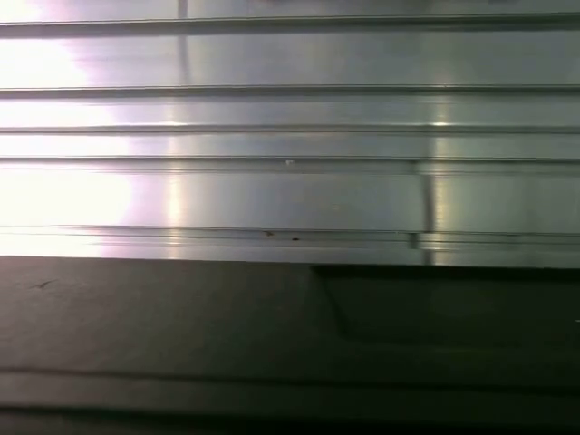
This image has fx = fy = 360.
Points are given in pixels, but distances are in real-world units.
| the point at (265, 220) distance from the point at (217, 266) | 42 millimeters |
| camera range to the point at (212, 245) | 218 millimeters |
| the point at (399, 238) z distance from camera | 217 millimeters |
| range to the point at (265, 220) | 214 millimeters |
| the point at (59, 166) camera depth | 218 millimeters |
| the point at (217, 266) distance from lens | 220 millimeters |
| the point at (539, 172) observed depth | 208 millimeters |
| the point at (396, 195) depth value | 214 millimeters |
